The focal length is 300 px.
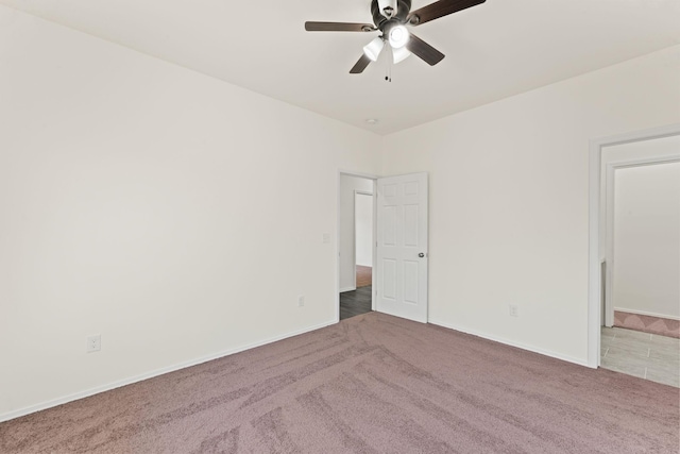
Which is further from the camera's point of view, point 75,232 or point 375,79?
point 375,79

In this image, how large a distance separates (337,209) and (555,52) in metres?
2.64

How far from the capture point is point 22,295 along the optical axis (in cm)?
202

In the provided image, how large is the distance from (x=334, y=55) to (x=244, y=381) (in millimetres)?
2812

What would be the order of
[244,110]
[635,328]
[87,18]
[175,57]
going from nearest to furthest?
[87,18] → [175,57] → [244,110] → [635,328]

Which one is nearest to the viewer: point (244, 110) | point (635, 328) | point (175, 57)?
point (175, 57)

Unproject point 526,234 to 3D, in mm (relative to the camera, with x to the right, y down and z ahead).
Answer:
(1978, 79, 3139)

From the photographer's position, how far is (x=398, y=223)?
4.26 m

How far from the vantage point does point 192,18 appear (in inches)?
80.8

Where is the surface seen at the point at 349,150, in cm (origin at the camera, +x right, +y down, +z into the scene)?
(13, -106, 411)

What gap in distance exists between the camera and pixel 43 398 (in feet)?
6.84

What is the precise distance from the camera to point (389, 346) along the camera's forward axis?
10.4 feet

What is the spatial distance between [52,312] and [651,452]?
3.94m

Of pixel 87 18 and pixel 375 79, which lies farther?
pixel 375 79

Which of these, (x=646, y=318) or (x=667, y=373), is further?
(x=646, y=318)

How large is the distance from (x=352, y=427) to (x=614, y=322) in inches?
165

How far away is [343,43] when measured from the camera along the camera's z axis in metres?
2.28

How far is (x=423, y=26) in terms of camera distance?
2.10m

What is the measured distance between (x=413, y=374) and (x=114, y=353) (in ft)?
8.09

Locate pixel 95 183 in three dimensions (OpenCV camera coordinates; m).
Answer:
(-1.89, -0.34, 2.28)

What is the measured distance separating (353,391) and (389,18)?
259 cm

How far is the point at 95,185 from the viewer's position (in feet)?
7.48

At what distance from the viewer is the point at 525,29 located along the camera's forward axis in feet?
6.91
